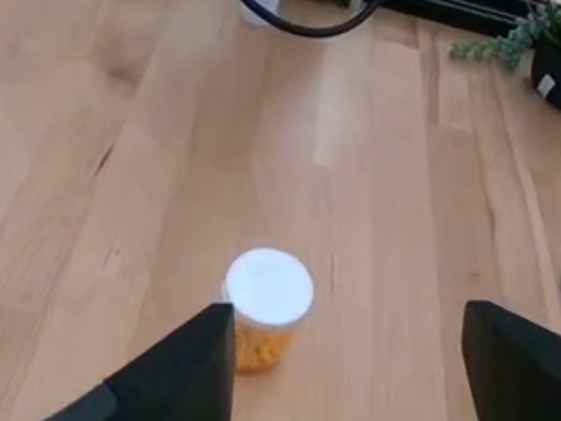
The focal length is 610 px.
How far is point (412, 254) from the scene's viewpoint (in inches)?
16.71

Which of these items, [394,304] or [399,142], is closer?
[394,304]

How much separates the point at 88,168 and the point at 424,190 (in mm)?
249

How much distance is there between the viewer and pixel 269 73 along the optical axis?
1.701ft

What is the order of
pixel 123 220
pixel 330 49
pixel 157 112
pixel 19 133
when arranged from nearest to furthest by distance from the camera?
pixel 123 220 → pixel 19 133 → pixel 157 112 → pixel 330 49

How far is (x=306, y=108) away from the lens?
499 millimetres

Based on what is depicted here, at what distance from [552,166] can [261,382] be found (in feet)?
1.11

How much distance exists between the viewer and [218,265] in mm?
385

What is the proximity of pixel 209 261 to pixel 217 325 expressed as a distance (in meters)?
0.29

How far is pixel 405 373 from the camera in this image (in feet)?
1.19

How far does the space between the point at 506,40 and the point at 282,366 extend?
43.2 centimetres

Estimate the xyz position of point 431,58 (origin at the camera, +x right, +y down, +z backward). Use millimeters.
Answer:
(148, -149, -587)

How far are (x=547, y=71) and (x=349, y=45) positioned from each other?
190 millimetres

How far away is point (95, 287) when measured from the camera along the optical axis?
0.36 metres

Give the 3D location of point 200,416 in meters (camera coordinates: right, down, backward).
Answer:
(-0.010, 0.027, -0.078)

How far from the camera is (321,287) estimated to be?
39.0 cm

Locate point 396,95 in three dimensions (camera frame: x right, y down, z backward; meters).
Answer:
(0.104, -0.103, -0.538)

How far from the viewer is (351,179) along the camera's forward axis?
0.46 metres

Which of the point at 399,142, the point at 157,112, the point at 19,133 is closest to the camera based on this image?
the point at 19,133

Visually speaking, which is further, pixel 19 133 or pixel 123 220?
pixel 19 133

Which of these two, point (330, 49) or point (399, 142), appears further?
point (330, 49)

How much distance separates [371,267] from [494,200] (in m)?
0.14

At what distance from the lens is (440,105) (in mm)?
542
